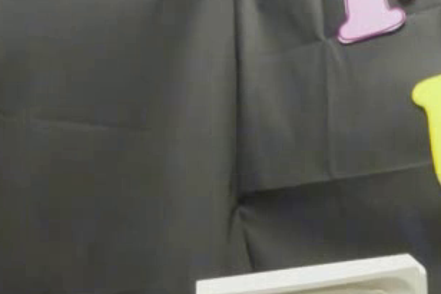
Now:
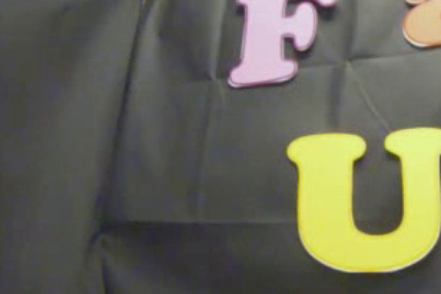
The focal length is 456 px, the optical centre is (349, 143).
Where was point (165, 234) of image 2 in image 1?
[306, 196]
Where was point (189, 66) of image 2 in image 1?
[297, 31]
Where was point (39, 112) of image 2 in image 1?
[158, 99]
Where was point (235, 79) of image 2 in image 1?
[345, 36]
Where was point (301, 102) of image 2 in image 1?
[416, 46]
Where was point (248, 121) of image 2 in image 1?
[367, 73]
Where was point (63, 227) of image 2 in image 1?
[202, 205]
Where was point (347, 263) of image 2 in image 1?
out of view
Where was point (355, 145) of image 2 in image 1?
out of view
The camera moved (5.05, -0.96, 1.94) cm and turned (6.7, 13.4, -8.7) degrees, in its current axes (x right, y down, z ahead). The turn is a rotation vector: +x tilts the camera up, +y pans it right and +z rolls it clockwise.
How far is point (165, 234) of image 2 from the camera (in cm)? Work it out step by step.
Same point in image 1: (306, 196)
Lens distortion: too large to triangulate
Depth by eye ≈ 100.9 cm
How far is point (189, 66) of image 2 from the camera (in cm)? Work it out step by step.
Same point in image 1: (297, 31)
Lens distortion: too large to triangulate
Depth by eye ≈ 120.1 cm
